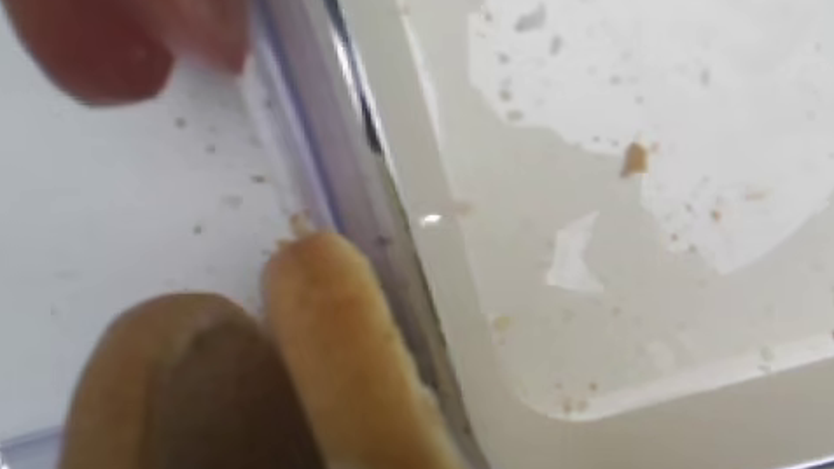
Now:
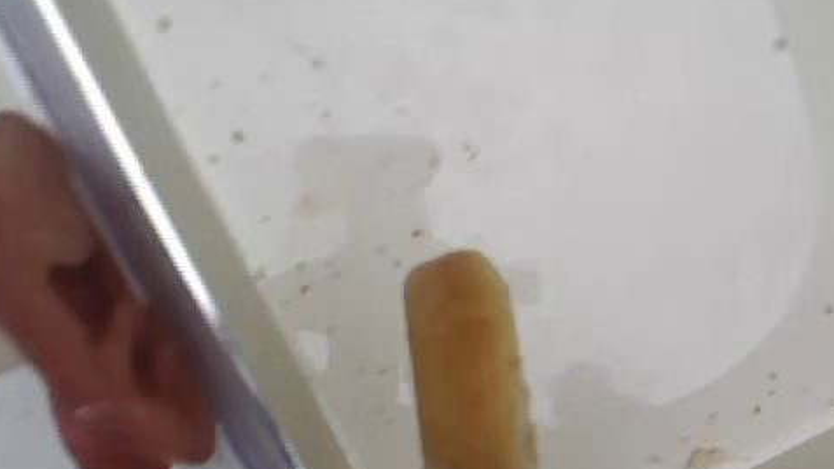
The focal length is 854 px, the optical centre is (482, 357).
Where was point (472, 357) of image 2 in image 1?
moved
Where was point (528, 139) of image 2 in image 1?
out of view
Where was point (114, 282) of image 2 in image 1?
out of view
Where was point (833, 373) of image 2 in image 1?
out of view
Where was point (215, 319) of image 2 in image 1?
out of view
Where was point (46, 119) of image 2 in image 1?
out of view
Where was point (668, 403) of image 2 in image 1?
out of view
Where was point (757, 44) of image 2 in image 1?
out of view
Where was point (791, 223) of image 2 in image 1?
out of view
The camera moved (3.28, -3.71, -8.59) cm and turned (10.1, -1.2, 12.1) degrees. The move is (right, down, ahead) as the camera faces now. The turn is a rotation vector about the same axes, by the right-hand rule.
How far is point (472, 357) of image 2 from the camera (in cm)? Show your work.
In image 1: it moved, so can't triangulate
Depth by eye ≈ 9.9 cm
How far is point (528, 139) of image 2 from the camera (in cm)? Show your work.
In image 1: out of view, so can't triangulate
Depth by eye ≈ 24.3 cm
